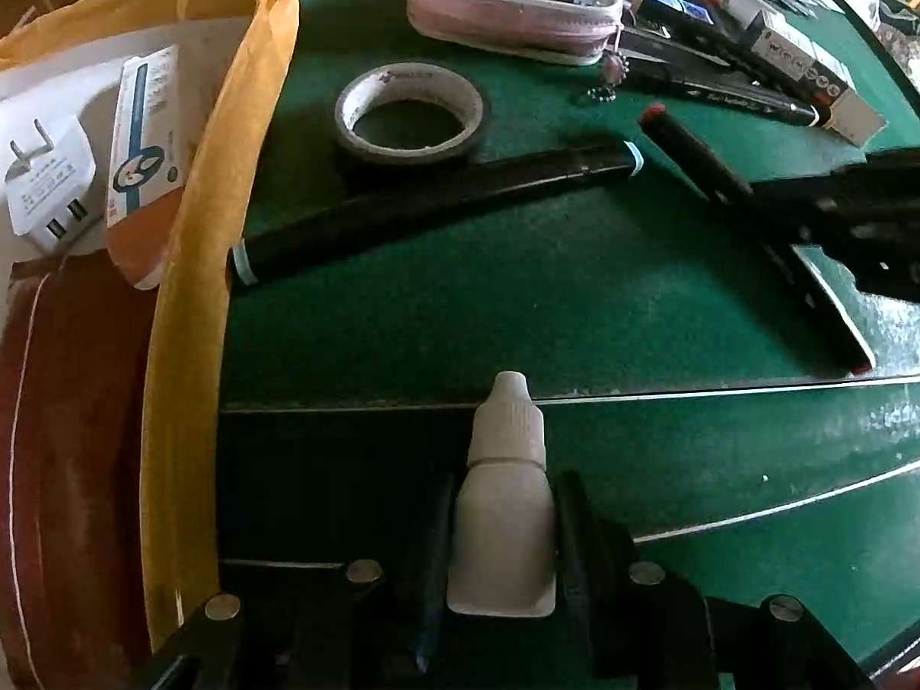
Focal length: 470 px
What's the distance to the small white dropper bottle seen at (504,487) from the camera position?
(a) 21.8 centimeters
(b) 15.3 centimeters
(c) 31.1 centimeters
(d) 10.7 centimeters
d
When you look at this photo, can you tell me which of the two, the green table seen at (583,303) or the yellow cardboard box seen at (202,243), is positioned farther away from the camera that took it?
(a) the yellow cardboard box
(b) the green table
b
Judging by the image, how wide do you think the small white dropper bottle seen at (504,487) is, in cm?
2.2 centimeters
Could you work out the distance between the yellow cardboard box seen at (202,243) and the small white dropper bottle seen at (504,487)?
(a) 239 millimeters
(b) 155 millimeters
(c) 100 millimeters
c
